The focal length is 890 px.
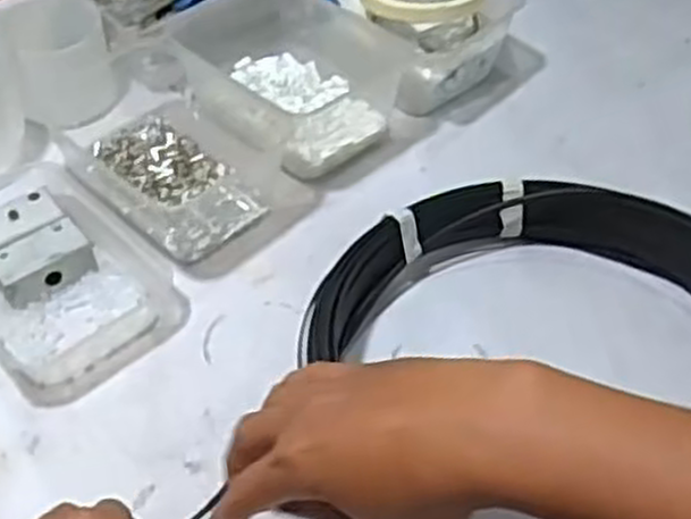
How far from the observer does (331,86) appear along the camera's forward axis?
2.339 ft

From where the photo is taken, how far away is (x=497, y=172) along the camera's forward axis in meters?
0.659

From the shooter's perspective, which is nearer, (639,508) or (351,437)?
(639,508)

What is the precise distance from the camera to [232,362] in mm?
552

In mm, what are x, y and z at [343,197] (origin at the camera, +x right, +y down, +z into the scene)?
(-2, -45, 650)

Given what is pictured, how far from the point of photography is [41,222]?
0.592m

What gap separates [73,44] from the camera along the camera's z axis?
0.685 m

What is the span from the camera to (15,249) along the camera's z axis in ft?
1.899

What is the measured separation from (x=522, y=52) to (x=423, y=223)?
261 mm

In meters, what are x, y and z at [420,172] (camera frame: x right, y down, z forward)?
(0.054, -0.064, 0.665)

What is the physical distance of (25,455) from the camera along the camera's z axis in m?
0.504

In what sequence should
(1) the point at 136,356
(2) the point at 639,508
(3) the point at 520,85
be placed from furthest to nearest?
(3) the point at 520,85, (1) the point at 136,356, (2) the point at 639,508

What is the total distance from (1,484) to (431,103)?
1.375 ft

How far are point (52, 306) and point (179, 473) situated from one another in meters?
0.155

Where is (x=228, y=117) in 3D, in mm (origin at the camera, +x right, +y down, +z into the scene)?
(-94, -113, 709)

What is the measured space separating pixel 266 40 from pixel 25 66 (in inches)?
8.03

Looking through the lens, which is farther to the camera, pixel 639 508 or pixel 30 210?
pixel 30 210

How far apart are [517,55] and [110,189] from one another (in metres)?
0.357

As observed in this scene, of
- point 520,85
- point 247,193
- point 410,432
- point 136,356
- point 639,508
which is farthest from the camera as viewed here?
point 520,85

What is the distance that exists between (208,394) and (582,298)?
0.789ft

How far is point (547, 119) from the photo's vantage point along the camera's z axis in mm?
708

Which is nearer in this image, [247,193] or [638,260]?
[638,260]

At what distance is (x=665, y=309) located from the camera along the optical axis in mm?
558
